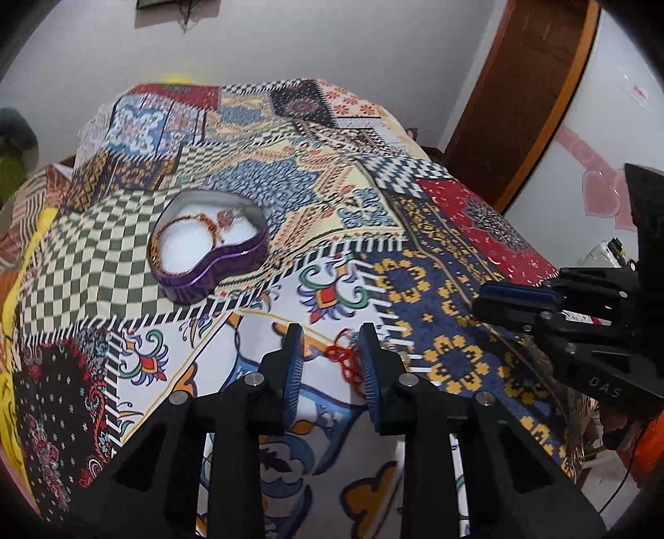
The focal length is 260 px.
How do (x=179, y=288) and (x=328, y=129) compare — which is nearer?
(x=179, y=288)

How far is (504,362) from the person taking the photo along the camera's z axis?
124 millimetres

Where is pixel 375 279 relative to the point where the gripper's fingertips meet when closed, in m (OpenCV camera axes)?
(0.029, -0.027, 0.039)

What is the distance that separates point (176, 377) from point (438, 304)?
180 millimetres

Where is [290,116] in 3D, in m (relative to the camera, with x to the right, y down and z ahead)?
(-0.104, -0.372, 0.544)

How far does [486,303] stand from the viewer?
0.417 feet

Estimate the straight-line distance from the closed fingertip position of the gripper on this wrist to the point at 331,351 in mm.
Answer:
11

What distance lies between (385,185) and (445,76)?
1906 mm

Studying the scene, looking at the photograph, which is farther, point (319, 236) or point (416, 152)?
point (416, 152)

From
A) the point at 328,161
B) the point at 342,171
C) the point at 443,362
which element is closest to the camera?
the point at 443,362

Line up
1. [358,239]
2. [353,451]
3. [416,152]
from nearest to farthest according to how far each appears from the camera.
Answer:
[353,451] → [358,239] → [416,152]

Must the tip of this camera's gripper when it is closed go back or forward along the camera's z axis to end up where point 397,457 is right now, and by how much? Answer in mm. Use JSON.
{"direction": "back", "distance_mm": 41}

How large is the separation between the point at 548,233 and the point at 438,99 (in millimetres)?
1361

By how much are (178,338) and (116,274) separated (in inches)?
3.55

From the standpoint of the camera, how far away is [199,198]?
0.656ft

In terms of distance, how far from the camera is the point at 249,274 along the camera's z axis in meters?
0.195

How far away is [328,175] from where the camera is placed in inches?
9.99

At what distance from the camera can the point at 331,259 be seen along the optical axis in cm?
17.3

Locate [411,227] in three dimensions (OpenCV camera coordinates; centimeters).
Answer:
(7.1, -3.6, 22.3)

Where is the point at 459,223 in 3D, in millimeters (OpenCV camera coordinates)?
(149, -52, 272)

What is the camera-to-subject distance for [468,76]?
4.599ft

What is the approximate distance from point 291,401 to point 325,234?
133 millimetres

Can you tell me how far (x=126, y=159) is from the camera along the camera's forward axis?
0.937 feet

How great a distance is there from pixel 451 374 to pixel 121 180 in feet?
1.468

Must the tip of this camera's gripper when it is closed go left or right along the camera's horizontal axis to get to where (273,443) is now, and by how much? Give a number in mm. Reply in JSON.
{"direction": "left", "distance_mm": 27}

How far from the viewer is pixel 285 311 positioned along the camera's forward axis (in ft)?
0.484

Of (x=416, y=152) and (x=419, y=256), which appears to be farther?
(x=416, y=152)
